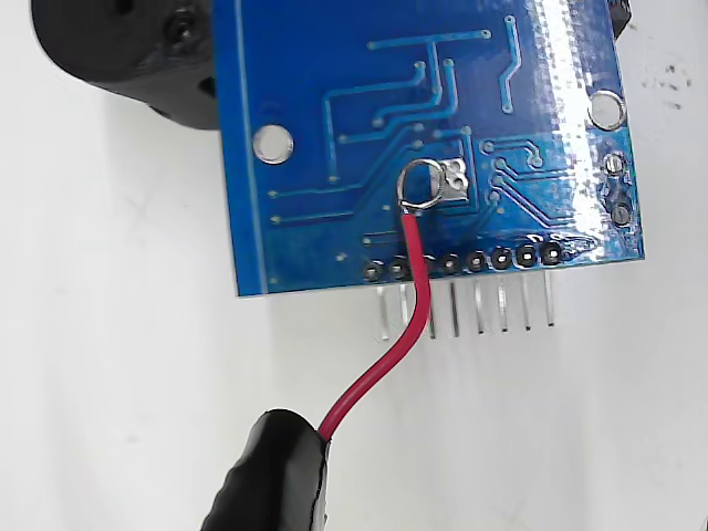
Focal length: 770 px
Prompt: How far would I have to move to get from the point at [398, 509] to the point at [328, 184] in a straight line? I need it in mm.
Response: Approx. 128 mm.

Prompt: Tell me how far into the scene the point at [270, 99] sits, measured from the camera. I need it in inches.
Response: Approx. 6.2 in.

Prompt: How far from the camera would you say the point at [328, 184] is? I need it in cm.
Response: Approx. 15.7 cm.

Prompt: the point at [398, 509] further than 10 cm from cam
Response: Yes.

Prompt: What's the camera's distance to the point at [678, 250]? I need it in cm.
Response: Approx. 22.7 cm.

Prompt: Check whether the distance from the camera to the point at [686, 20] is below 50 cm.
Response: Yes.

